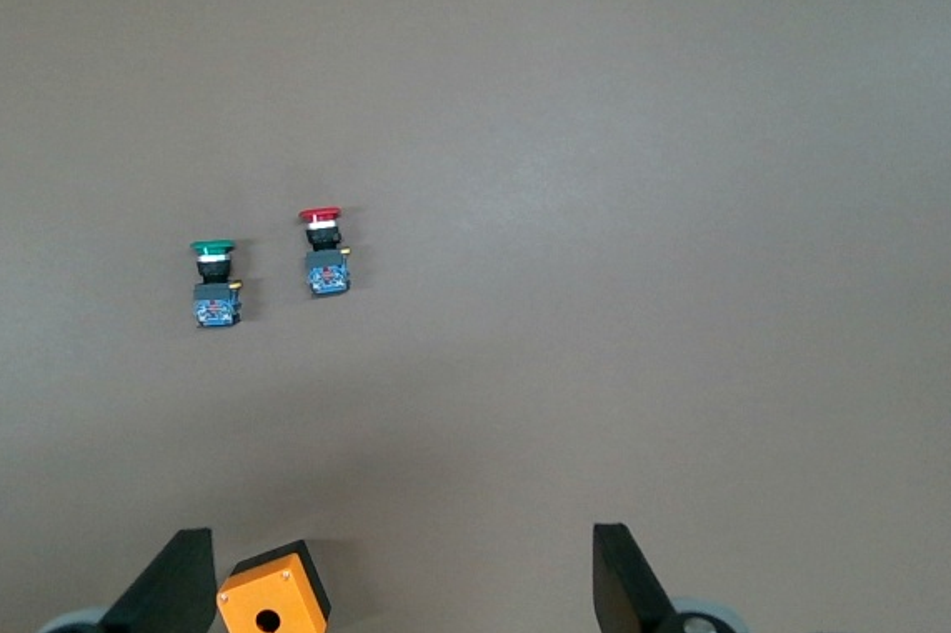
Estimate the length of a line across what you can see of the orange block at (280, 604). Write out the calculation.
Actual span ≈ 8.7 cm
Endpoints: (227, 626), (321, 588)
Apparent span = √((321 - 227)² + (626 - 588)²) = 101 px
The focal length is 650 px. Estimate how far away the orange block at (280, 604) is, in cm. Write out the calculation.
Distance = focal length × actual span / apparent span = 650 × 8.7 / 101 = 56.0 cm
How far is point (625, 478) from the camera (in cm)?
62.6
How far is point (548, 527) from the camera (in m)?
0.63
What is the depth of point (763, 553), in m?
0.63
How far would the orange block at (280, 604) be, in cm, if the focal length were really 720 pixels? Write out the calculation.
Distance = focal length × actual span / apparent span = 720 × 8.7 / 101 = 62.0 cm
